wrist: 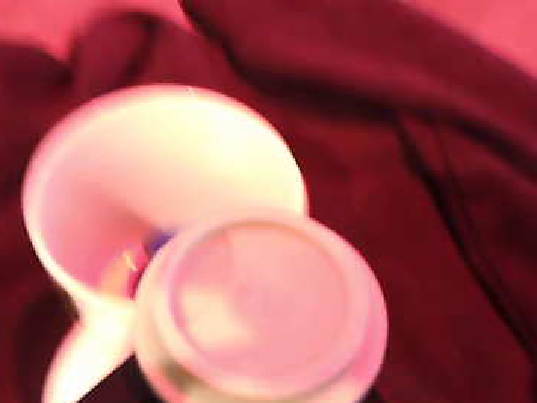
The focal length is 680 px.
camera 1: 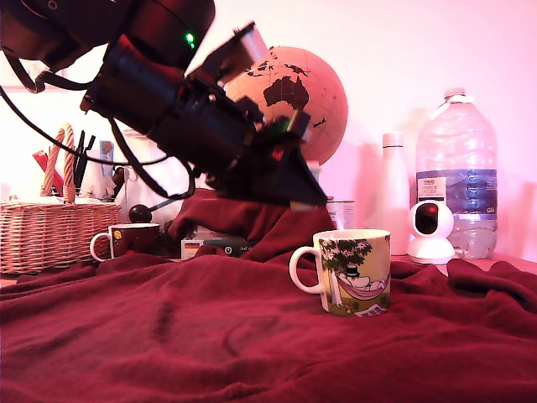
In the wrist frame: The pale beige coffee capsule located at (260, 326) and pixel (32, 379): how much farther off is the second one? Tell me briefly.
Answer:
Close to 14.5 centimetres.
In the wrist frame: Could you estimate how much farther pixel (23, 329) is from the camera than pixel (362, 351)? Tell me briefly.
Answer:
Around 15.5 centimetres, I think.
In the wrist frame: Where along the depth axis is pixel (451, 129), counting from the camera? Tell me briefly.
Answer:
Looks like 30.5 centimetres.
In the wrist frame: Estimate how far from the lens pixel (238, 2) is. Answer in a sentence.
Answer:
The depth is 35.5 centimetres.
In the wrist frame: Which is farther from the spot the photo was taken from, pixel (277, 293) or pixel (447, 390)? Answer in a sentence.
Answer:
Pixel (447, 390), it's more distant.
